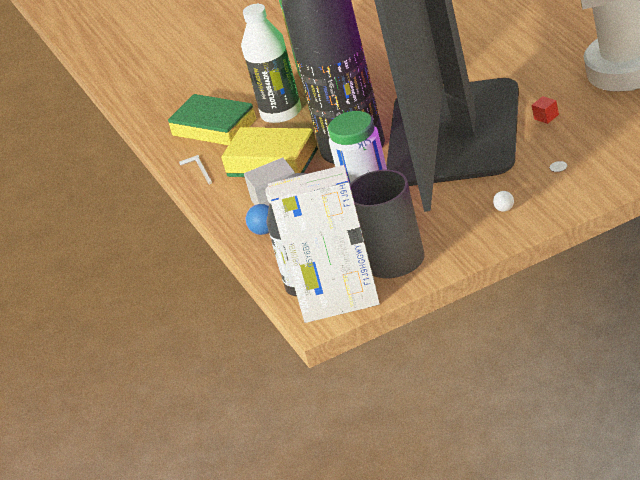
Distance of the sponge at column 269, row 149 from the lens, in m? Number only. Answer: 3.24
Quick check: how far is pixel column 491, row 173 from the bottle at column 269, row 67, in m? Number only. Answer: 0.36
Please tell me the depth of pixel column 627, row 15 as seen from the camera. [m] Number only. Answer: 3.19
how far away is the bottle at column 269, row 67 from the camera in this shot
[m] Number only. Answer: 3.31
